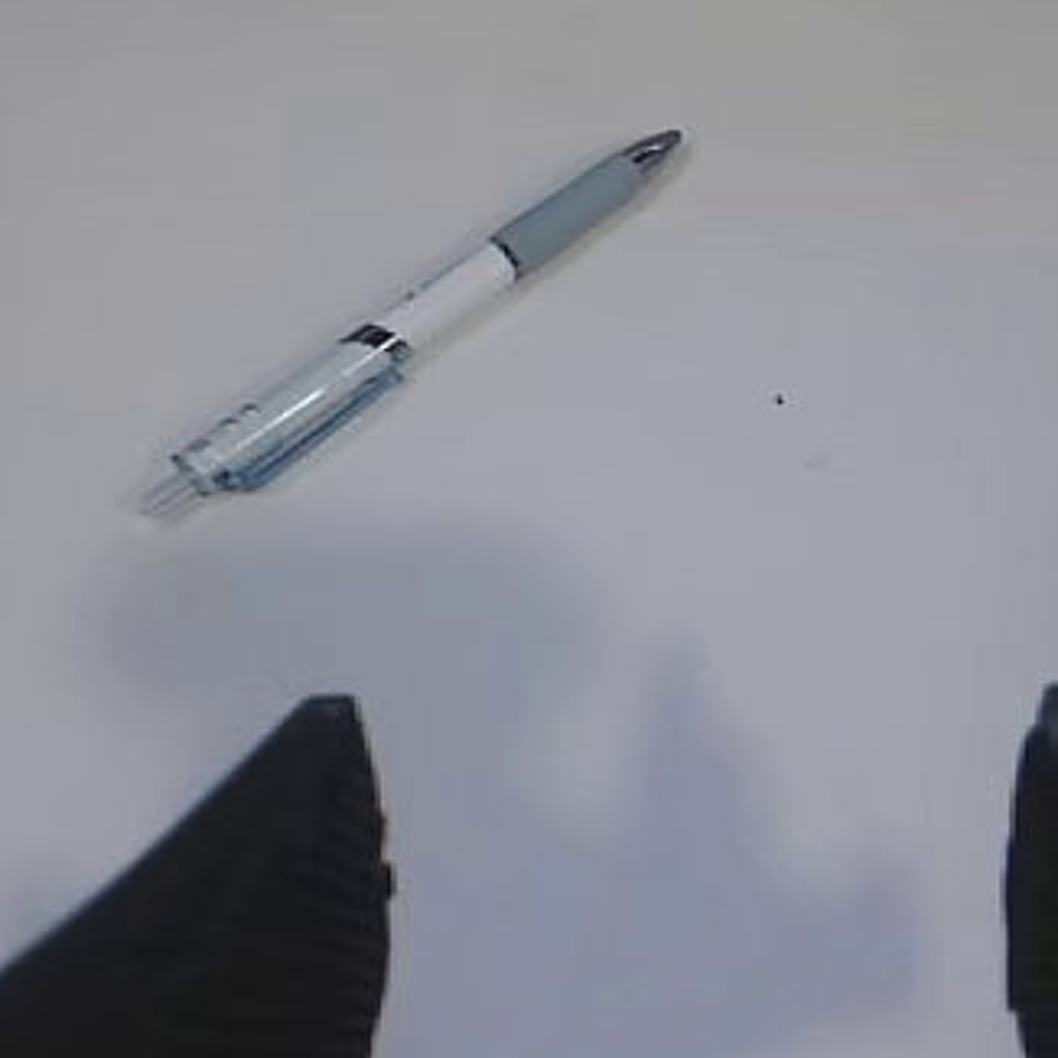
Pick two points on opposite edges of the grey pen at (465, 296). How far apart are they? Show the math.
Real size ≈ 14.0 cm
Edges: (157, 512), (669, 154)
Size in the image = sqrt((669 - 157)^2 + (512 - 154)^2) = 625 px
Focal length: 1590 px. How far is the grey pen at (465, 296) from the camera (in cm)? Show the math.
Distance from the camera = focal length * real size / size in the image = 1590 * 14.0 / 625 = 35.6 cm
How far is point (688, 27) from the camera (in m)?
0.40
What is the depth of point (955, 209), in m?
0.38
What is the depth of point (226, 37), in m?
0.39
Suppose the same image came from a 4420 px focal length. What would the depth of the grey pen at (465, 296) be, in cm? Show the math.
Distance from the camera = focal length * real size / size in the image = 4420 * 14.0 / 625 = 99.0 cm
